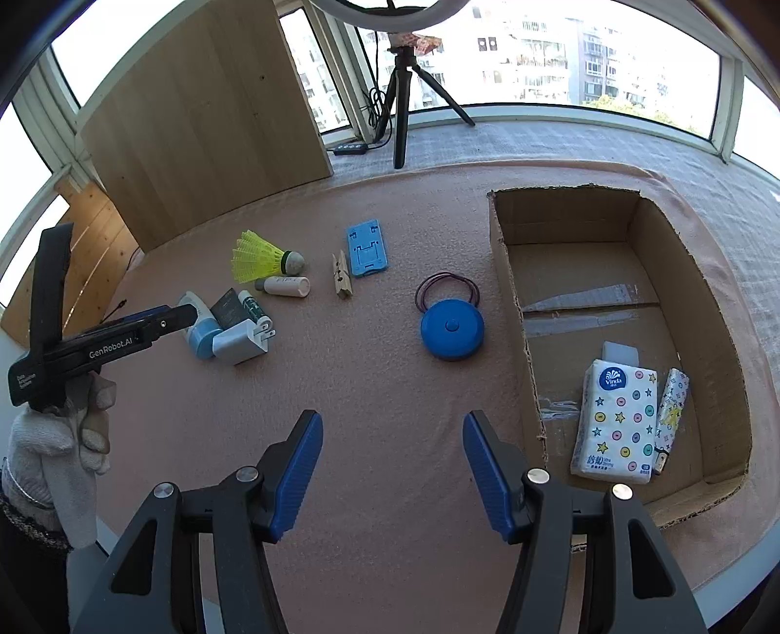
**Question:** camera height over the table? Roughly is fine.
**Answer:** Around 21 cm

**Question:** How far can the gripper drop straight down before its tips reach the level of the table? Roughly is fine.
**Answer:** Around 9 cm

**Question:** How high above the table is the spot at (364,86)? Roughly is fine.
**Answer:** Around 11 cm

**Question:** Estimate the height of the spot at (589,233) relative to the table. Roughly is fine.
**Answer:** Around 2 cm

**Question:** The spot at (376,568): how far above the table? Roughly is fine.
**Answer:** Around 0 cm

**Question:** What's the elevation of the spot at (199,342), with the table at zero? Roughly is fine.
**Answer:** Around 3 cm

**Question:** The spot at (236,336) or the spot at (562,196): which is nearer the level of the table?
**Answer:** The spot at (236,336)

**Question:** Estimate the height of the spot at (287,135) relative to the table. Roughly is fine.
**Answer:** Around 9 cm

